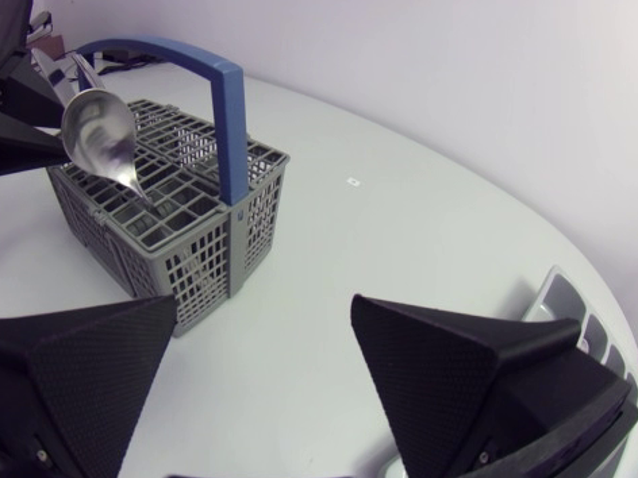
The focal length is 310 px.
(1) Compute the depth of the spot at 66,7 in camera coordinates.
a: 321.6 centimetres b: 97.8 centimetres c: 177.4 centimetres
Solution: b
(2) In the actual world, the spot at 408,322 is how far from the spot at 181,304?
a: 18.8 centimetres b: 11.2 centimetres
Solution: a
(3) Which of the spot at 231,281 and the spot at 181,304 is the camera farther from?
a: the spot at 231,281 b: the spot at 181,304
Solution: a
(4) Tell me the distance from the camera to the spot at 527,276.
a: 64.8 centimetres b: 39.7 centimetres
Solution: b
(5) whats closer to the camera the spot at 248,417 or the spot at 341,235
a: the spot at 248,417 b: the spot at 341,235
Solution: a
(6) I'd like the distance from the camera to the spot at 408,322.
a: 4.5 centimetres b: 7.6 centimetres c: 1.6 centimetres d: 2.7 centimetres
Solution: b
